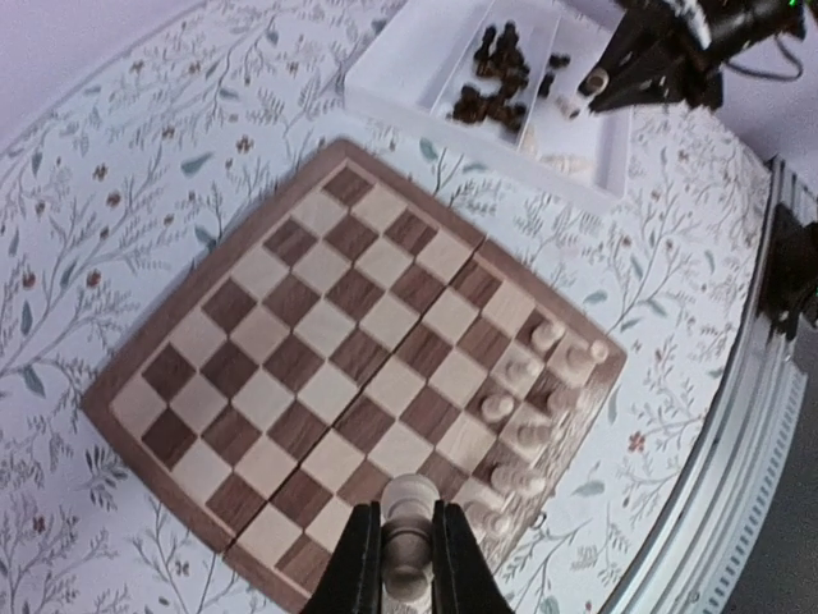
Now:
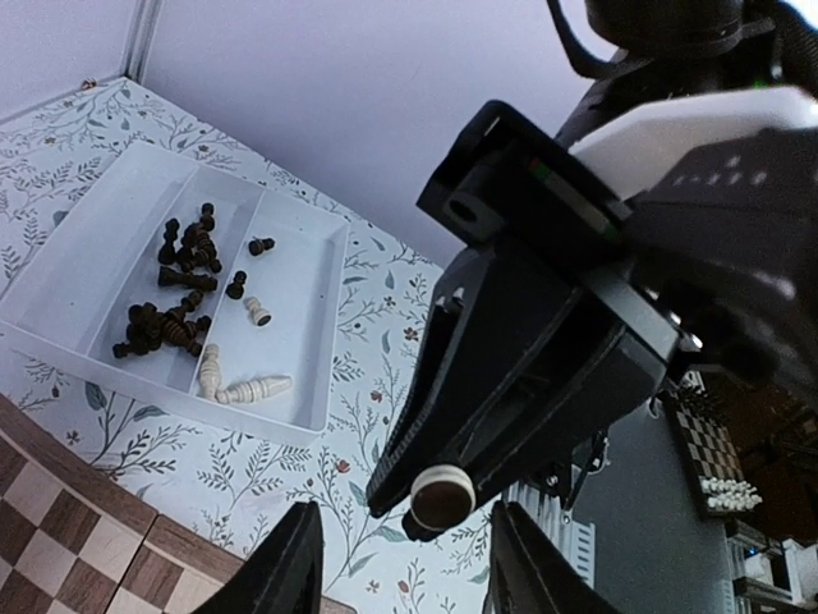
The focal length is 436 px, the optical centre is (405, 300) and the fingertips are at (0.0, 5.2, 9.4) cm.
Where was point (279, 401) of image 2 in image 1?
[582, 176]
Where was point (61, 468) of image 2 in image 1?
[405, 193]
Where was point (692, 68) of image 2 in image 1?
out of view
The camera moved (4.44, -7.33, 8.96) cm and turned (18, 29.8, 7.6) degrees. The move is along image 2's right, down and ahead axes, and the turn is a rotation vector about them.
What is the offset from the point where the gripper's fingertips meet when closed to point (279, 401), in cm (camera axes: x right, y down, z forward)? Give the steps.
Same point in image 1: (582, 176)
Lens distortion: too large to triangulate
Estimated depth ≈ 33.3 cm
Right of the camera ≈ -10.1 cm
Down from the camera ≈ 8.0 cm
Offset = (right, down, depth) - fingertips = (-10.1, 8.0, 33.3) - (0.0, 5.2, 9.4) = (-10.1, 2.8, 23.9) cm
If I closed now, would that point be between the fingertips? no
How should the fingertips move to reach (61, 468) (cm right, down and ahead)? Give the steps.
Same point in image 1: (405, 193)
Lens distortion: too large to triangulate
Estimated depth ≈ 19.5 cm
Right of the camera ≈ -20.9 cm
Down from the camera ≈ 10.2 cm
Offset = (right, down, depth) - fingertips = (-20.9, 10.2, 19.5) - (0.0, 5.2, 9.4) = (-20.9, 5.0, 10.1) cm
If I closed now, would that point be between the fingertips? no
